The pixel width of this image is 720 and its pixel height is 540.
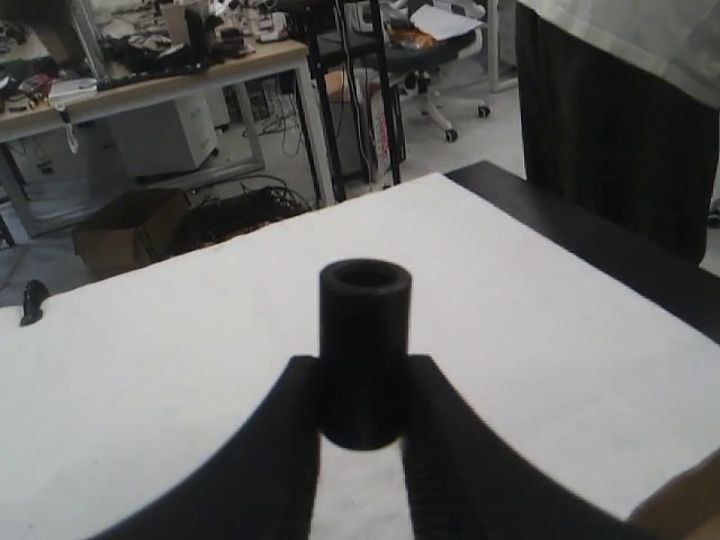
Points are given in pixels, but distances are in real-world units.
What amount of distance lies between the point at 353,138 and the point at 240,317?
6.565 feet

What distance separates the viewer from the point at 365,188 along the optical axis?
244.1cm

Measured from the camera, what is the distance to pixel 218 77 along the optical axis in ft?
5.216

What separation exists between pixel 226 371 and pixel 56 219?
2641 mm

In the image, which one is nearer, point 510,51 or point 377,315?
point 377,315

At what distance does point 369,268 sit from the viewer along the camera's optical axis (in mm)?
112

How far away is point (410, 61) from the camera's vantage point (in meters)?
2.658

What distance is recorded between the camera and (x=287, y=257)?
614 mm

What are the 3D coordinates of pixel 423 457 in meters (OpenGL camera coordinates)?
(0.011, -0.036, -0.094)

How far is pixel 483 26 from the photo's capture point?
2.707m

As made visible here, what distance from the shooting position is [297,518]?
3.41 inches

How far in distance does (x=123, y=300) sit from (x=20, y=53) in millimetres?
2737

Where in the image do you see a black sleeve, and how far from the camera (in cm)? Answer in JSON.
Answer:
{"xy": [365, 326], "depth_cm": 10.1}

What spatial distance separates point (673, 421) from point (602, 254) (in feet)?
0.661

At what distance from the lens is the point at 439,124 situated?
2.867 metres

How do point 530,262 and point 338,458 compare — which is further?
point 530,262

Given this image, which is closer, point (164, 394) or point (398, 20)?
point (164, 394)

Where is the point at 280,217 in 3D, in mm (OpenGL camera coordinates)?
(-280, 93, -1936)
